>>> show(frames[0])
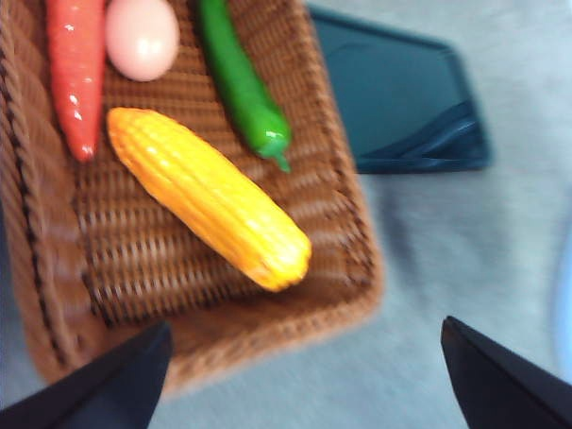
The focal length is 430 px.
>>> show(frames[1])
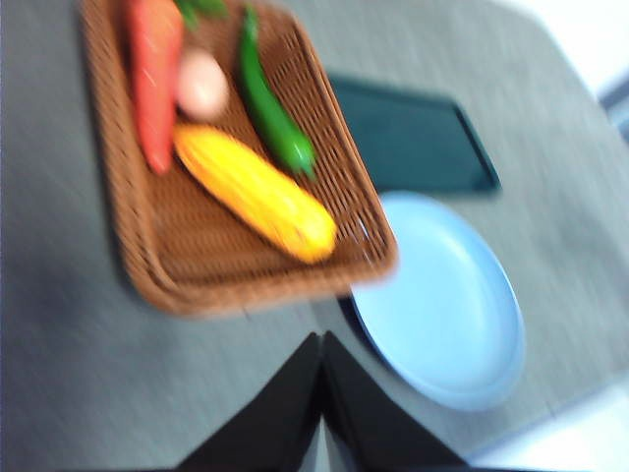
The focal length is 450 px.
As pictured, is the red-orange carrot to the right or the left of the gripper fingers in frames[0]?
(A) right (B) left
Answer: B
